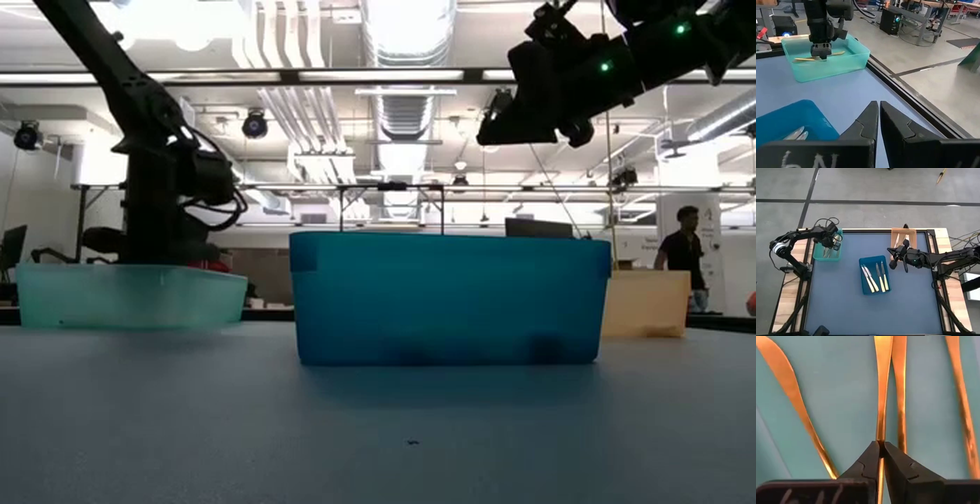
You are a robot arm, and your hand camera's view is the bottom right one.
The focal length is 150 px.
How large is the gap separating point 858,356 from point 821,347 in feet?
0.09

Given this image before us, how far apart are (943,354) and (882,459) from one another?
8.3cm

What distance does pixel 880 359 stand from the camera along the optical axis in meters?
0.11

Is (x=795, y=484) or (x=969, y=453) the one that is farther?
(x=969, y=453)

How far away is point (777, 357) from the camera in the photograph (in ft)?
0.37

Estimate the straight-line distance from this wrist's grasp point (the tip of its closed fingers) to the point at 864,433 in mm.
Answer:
19

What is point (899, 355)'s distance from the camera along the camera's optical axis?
0.11 meters

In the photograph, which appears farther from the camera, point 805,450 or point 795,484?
point 805,450

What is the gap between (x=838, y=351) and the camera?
0.11m

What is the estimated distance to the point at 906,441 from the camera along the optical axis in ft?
0.39

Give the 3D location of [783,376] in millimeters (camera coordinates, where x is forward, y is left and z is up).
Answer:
(116, 65, 34)

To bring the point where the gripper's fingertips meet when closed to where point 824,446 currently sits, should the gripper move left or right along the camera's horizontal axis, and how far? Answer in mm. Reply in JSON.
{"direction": "left", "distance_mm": 46}

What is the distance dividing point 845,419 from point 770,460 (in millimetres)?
74

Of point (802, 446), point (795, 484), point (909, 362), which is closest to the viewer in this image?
point (795, 484)

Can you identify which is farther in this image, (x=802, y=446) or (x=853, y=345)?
(x=802, y=446)

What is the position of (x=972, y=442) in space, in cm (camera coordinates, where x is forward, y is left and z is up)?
(11.5, -8.0, -1.7)

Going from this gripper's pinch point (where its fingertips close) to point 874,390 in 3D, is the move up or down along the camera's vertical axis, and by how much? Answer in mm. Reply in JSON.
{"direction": "up", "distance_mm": 42}

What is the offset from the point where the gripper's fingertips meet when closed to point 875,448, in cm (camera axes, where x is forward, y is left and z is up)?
(-1.8, 0.5, 0.3)

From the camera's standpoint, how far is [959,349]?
0.338 ft

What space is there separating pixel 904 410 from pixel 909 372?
0.03 m

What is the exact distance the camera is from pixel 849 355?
0.11 meters

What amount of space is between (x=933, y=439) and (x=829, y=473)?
89 millimetres

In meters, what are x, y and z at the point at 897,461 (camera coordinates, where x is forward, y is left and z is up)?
(0.073, -0.014, -0.020)

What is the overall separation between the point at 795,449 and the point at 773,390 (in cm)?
5.1

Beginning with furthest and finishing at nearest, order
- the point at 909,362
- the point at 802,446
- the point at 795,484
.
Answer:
the point at 802,446 → the point at 909,362 → the point at 795,484

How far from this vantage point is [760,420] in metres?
0.12

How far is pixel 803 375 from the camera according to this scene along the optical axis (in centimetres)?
11.4
